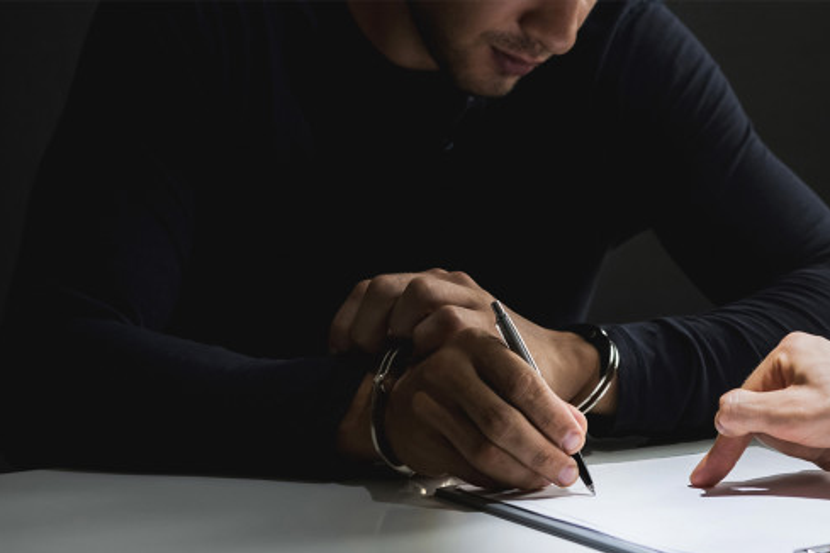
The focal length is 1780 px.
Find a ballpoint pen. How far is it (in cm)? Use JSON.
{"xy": [527, 355], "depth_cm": 120.0}
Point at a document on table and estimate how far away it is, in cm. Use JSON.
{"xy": [705, 518], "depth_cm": 107.0}
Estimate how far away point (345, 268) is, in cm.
169.1
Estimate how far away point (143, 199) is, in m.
1.532
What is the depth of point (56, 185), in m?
1.501
